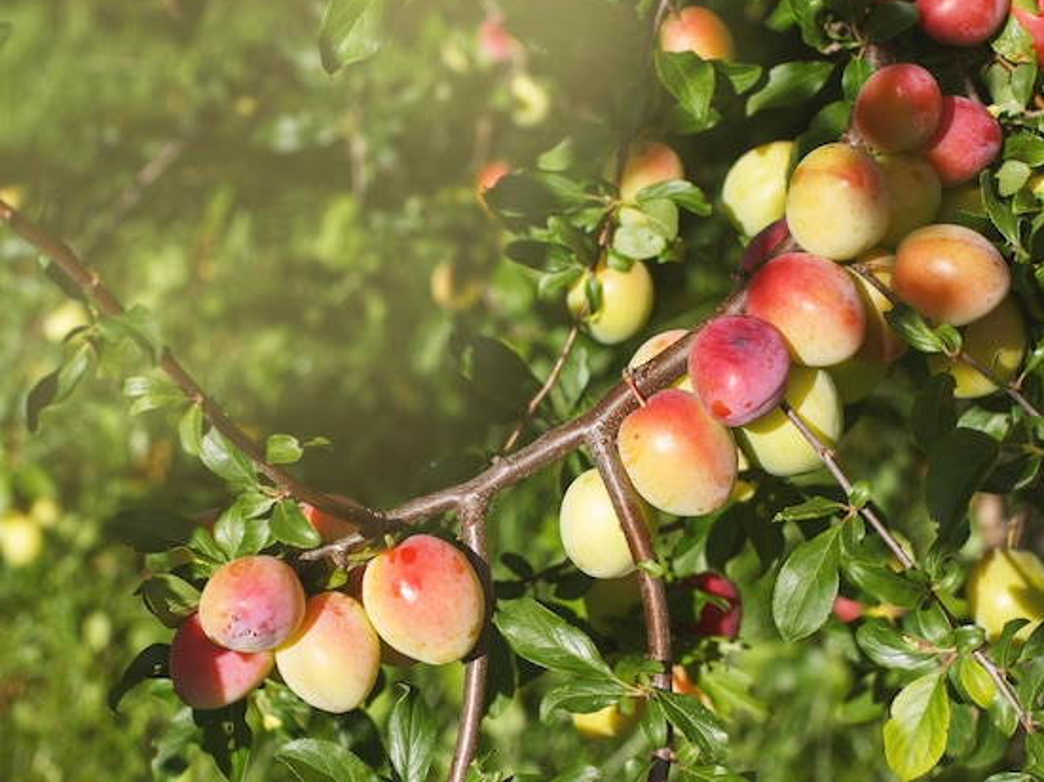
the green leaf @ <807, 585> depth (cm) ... 61.7
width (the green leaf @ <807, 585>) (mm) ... 20
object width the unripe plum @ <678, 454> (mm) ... 34
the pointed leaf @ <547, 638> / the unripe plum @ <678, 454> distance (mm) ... 74
